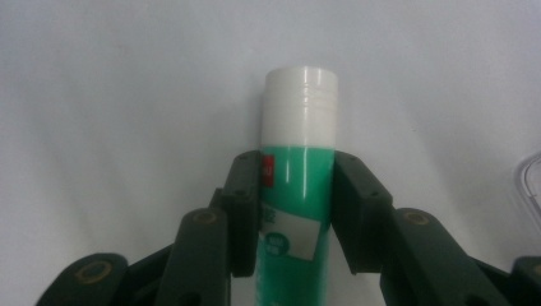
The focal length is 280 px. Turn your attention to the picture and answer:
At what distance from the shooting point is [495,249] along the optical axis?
0.363 ft

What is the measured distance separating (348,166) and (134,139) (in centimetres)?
8.7

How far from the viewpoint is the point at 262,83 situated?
0.376ft

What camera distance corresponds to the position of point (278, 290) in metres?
0.075

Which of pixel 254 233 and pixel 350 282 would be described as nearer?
pixel 254 233

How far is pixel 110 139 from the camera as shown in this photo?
115 millimetres

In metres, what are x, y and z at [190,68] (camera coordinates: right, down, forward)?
(-0.033, -0.035, 0.116)

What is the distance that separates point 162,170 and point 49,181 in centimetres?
4.8

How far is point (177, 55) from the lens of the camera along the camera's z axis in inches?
4.56

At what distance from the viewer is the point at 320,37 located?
115mm

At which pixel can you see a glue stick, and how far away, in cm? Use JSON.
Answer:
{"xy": [296, 191], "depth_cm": 7.4}

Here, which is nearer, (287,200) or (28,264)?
(287,200)

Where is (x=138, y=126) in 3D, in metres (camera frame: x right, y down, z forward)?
(-0.055, -0.011, 0.115)

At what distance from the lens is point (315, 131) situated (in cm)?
7.5

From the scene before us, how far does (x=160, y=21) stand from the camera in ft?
0.383

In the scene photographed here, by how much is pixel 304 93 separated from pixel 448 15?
8.2cm
